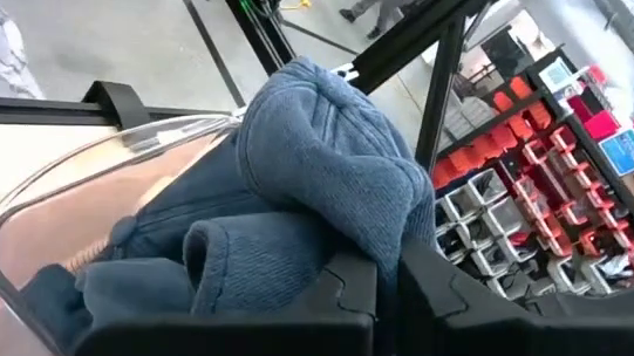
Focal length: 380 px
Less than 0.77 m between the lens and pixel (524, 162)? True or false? False
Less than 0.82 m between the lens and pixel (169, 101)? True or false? False
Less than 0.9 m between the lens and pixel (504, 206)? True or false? False
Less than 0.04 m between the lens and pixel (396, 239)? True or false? False
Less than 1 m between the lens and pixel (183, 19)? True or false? False
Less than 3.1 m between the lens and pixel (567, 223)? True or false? True
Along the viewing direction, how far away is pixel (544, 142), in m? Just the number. 1.78
